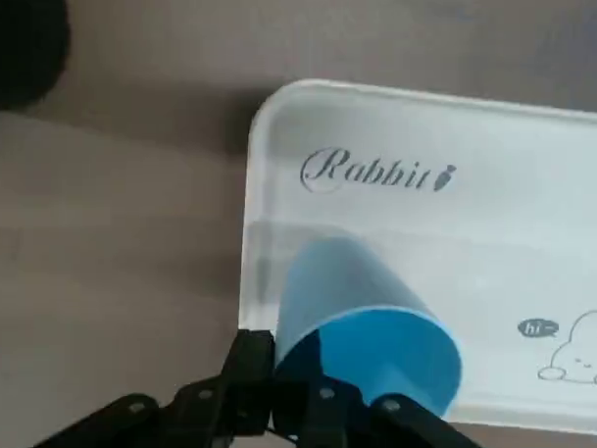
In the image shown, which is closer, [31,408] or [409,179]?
[409,179]

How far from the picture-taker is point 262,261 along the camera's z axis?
0.779ft

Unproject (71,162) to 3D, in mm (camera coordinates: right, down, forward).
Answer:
(-131, -36, 220)

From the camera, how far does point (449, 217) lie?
225mm

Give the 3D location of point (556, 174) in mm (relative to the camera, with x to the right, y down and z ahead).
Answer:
(147, -28, 213)

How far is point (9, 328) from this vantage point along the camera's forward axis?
0.871 feet

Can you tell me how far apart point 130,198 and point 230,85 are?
0.296 feet

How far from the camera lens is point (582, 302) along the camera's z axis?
0.244m

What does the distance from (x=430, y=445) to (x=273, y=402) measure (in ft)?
0.156

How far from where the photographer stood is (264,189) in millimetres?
221

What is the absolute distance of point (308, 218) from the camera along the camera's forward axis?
22.7 cm

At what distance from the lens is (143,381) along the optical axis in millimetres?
280

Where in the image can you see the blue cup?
(344, 281)

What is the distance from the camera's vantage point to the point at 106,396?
0.287 metres

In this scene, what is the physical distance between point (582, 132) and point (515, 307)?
114mm

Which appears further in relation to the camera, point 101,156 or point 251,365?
point 101,156

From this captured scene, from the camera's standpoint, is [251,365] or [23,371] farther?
[23,371]

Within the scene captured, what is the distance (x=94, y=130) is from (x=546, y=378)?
1.122 feet
